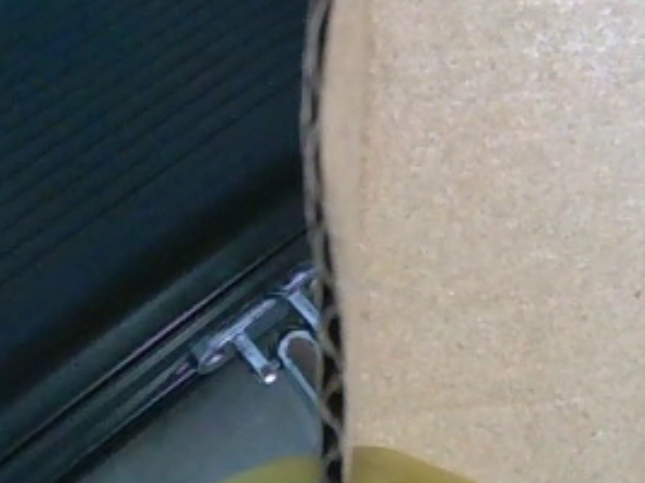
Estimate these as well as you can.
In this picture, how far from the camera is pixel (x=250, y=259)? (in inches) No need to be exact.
7
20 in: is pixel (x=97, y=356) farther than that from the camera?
no
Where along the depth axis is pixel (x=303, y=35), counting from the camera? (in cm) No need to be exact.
20
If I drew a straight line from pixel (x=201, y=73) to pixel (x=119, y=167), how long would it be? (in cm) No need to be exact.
3
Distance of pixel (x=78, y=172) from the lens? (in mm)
184
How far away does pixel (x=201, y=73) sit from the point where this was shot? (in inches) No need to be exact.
8
